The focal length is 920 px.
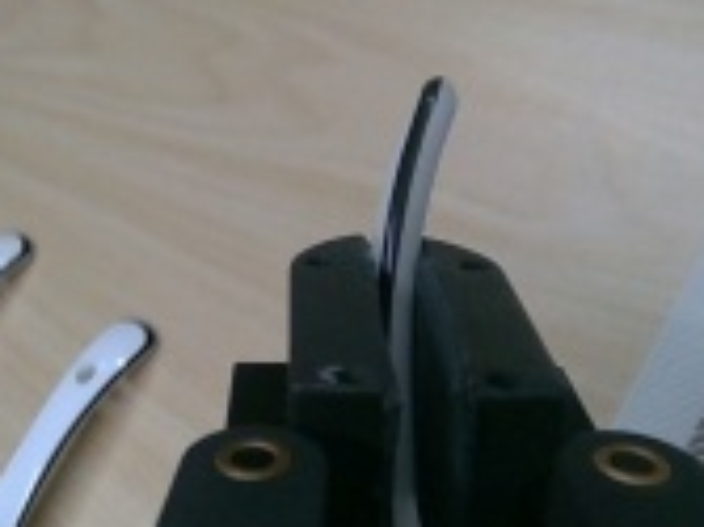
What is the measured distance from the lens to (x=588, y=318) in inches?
7.82

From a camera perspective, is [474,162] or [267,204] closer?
[474,162]

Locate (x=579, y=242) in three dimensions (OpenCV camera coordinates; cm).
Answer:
(5.0, -0.5, 20.7)

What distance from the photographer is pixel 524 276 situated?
8.25 inches

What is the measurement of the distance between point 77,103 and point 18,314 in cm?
8.0

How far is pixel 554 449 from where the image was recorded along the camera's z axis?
75 millimetres

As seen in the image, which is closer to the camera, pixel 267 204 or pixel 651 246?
pixel 651 246

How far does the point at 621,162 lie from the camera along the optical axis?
21.0 centimetres

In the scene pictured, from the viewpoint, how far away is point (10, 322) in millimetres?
285

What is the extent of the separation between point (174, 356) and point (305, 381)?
0.18 m

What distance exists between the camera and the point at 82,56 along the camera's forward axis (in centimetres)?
32.7

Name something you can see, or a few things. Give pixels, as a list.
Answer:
- spoon (419, 170)

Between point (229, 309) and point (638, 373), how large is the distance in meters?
0.11

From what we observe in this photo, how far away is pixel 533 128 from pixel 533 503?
0.528 feet

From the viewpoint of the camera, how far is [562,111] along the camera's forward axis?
223mm

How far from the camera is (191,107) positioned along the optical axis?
287mm

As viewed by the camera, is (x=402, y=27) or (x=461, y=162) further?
(x=402, y=27)

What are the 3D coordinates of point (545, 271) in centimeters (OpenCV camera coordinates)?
(4.3, 0.2, 20.8)
